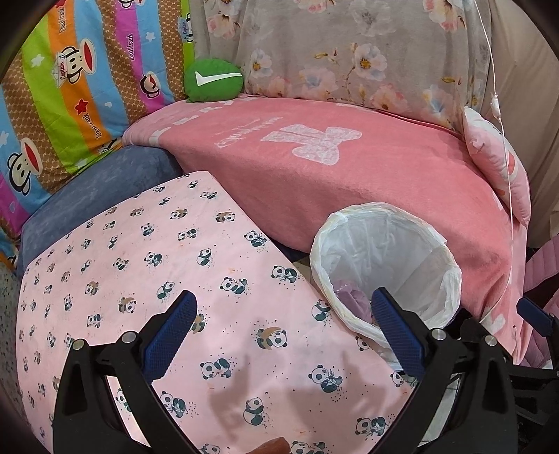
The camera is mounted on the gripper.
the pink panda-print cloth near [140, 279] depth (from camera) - 26.4cm
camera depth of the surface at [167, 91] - 83.3cm
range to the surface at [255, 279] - 27.5cm
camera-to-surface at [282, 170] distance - 43.4cm
